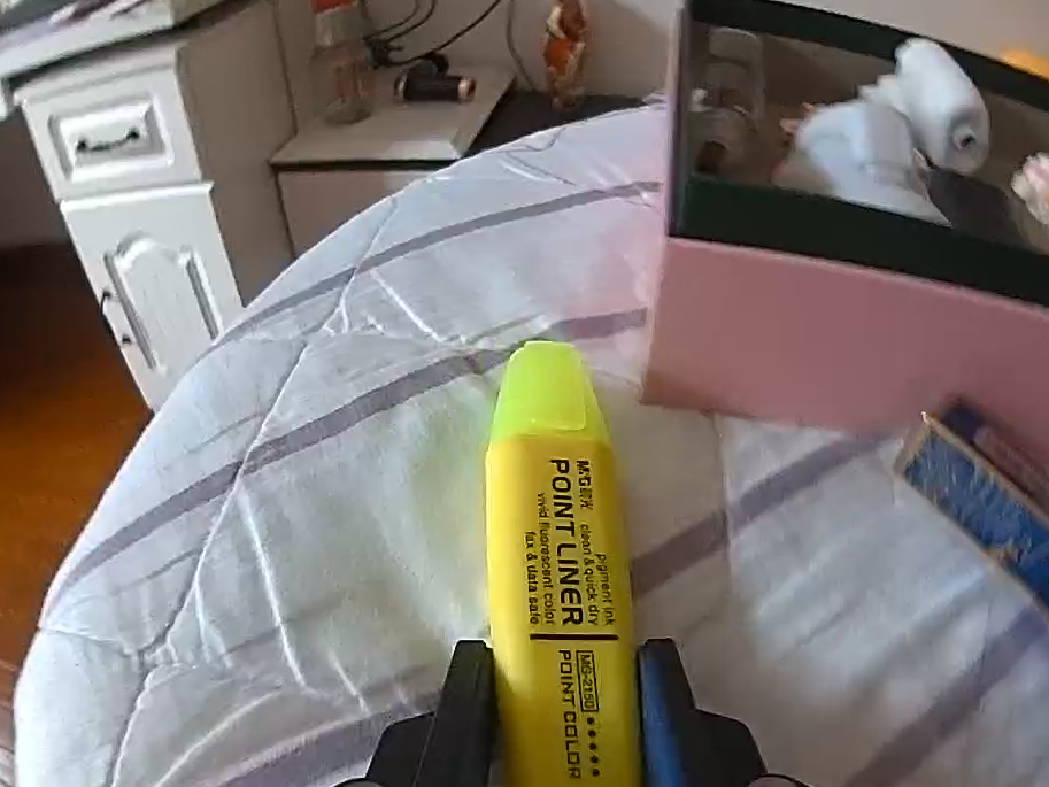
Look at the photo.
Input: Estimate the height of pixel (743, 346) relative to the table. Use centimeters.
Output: 1.8
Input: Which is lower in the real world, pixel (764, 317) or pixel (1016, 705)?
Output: pixel (1016, 705)
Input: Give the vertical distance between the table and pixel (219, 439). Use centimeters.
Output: 0.0
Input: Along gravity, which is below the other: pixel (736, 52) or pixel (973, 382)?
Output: pixel (973, 382)
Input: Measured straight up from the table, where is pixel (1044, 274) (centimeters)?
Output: 5.2
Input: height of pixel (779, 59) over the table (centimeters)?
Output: 3.1
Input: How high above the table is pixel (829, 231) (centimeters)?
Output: 4.9
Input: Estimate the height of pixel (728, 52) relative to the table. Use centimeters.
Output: 4.7
